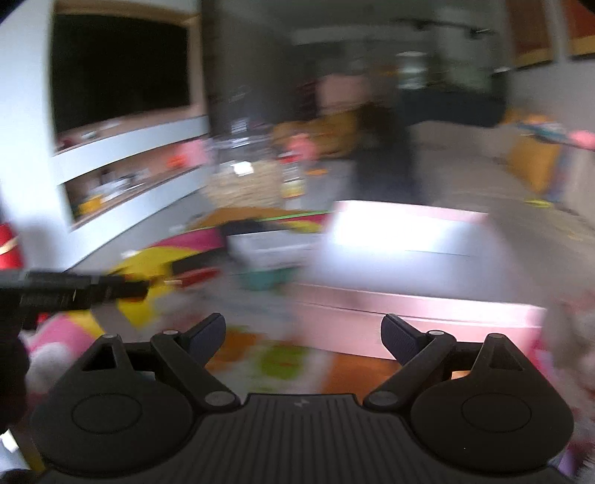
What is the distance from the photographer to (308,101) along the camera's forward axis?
8.049ft

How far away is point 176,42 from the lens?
1986mm

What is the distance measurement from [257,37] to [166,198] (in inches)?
113.03

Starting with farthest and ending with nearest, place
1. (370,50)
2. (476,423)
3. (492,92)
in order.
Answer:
(370,50)
(492,92)
(476,423)

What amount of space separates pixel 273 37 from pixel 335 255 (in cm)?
453.4

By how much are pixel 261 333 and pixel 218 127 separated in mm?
3255

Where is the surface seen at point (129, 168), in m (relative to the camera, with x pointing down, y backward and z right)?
(-0.757, -2.108, -1.574)

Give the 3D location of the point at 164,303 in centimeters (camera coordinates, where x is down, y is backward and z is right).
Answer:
(6.0, -29.3, -16.0)

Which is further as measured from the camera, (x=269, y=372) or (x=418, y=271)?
(x=418, y=271)

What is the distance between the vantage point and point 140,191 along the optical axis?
6.573 ft

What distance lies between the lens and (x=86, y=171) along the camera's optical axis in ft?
4.96

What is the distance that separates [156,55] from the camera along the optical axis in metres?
1.84

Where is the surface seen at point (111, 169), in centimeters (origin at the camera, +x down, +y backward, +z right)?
(-71.2, -192.2, -165.2)

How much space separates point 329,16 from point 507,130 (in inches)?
147.88

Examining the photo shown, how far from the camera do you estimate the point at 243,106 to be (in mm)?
3397

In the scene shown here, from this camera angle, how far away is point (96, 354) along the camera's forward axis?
66mm

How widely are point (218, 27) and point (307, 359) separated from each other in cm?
367.7

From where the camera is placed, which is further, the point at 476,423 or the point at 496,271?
the point at 496,271

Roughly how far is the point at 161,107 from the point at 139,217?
42.22 inches

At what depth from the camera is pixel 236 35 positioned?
9.026 feet

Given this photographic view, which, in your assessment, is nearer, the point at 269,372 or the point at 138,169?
the point at 269,372

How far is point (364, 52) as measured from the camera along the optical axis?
3466 mm

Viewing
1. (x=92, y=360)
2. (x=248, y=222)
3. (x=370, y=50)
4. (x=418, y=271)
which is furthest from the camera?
(x=370, y=50)
